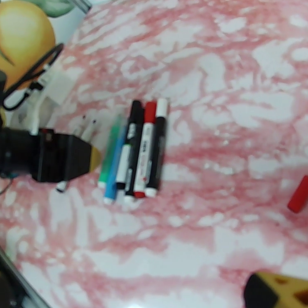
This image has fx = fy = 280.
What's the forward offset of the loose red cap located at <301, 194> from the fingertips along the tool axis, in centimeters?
13.0 centimeters
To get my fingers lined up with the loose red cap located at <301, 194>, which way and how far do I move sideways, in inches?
right by 6.7 inches
